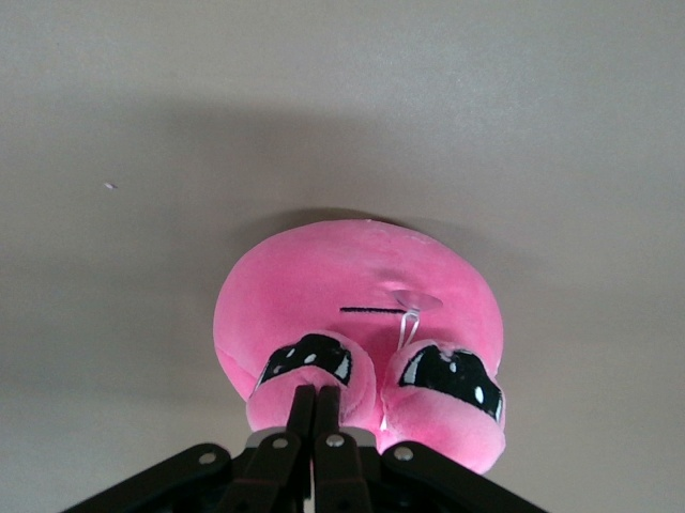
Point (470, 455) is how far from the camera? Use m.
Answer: Around 0.159 metres.
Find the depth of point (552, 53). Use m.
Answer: Around 0.274 metres.
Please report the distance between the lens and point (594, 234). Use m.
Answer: Around 0.315 metres.
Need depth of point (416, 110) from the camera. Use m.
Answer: Around 0.290 metres.
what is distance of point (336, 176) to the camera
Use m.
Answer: Around 0.308 metres.
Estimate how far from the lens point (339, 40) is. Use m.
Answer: Around 0.277 metres.
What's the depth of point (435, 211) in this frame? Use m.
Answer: Around 0.314 metres.
